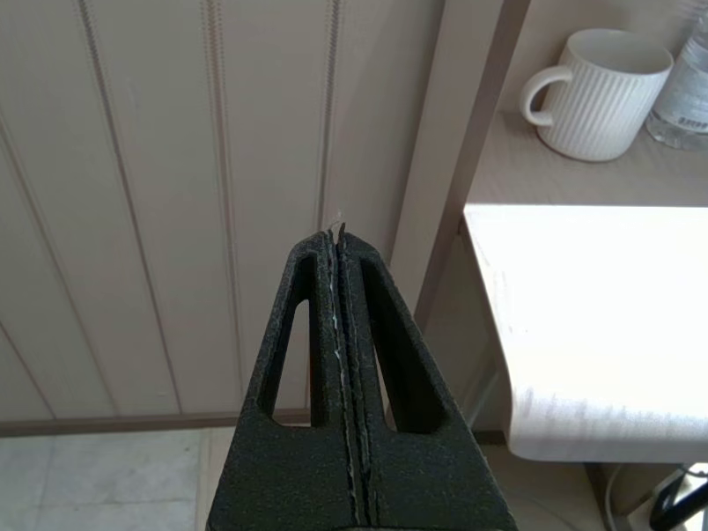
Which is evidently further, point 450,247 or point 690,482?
point 690,482

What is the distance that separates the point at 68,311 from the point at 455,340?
0.613 meters

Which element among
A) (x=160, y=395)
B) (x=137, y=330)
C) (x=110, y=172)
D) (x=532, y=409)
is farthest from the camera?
(x=160, y=395)

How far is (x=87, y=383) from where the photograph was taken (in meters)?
0.997

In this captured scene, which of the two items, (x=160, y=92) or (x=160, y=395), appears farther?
(x=160, y=395)

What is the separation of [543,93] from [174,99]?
0.383m

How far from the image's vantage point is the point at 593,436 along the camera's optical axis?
42.5 cm

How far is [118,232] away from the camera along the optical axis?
2.444 feet

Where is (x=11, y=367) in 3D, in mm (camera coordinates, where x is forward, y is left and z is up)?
(935, 600, -180)

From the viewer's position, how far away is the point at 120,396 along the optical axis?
40.94 inches

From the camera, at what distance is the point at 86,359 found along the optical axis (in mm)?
942

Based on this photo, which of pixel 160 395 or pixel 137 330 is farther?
pixel 160 395

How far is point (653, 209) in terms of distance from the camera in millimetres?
546

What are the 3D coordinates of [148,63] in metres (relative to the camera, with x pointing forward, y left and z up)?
(0.583, 0.217, 0.211)

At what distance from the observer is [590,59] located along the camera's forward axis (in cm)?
58.5

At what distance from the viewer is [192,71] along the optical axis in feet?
1.959

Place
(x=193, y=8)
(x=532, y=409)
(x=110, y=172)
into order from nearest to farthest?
(x=532, y=409) < (x=193, y=8) < (x=110, y=172)

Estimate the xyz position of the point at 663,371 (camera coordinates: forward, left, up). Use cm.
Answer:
(43.1, -21.4, -7.5)

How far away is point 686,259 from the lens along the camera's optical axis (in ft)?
1.651

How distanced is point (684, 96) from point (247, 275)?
56.3cm

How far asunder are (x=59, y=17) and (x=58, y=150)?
16.2 centimetres

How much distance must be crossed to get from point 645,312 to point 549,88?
0.241 m

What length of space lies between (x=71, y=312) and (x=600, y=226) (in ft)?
2.411
